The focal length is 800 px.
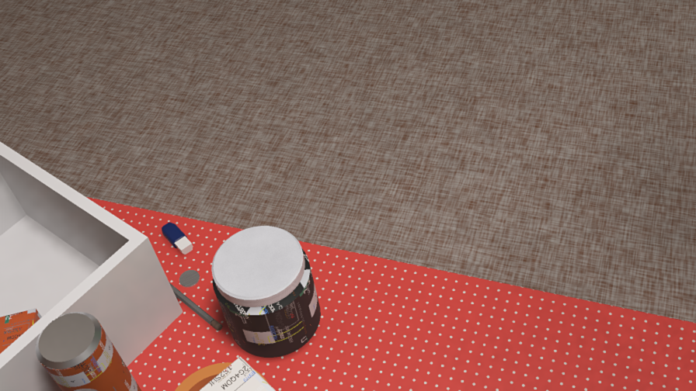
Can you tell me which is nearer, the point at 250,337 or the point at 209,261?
the point at 250,337

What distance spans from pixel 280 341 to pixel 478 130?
4.056 ft

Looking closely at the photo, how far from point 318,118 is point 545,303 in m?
1.266

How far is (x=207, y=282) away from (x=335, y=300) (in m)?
0.137

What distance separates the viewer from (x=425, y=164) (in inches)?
71.75

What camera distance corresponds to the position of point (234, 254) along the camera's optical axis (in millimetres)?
717

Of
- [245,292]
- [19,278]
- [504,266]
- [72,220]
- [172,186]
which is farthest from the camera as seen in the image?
[172,186]

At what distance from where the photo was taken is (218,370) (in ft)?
2.377

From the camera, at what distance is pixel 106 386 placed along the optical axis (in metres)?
0.656

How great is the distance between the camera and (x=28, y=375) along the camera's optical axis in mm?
665

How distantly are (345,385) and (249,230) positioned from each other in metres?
0.167

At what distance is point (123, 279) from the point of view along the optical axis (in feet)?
2.329

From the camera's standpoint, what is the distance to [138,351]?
0.770 m

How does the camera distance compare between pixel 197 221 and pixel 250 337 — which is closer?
pixel 250 337

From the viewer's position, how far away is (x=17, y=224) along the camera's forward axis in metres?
0.904

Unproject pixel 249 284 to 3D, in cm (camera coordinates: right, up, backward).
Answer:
(-8.5, -7.7, -69.3)

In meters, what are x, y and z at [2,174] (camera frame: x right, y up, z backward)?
(-0.372, 0.022, -0.859)

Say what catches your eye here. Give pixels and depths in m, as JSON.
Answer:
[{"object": "plug", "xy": [176, 237], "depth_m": 0.852}, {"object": "jar", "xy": [266, 291], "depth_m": 0.686}, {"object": "pencil", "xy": [196, 309], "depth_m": 0.794}, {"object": "coin", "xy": [189, 278], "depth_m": 0.826}]
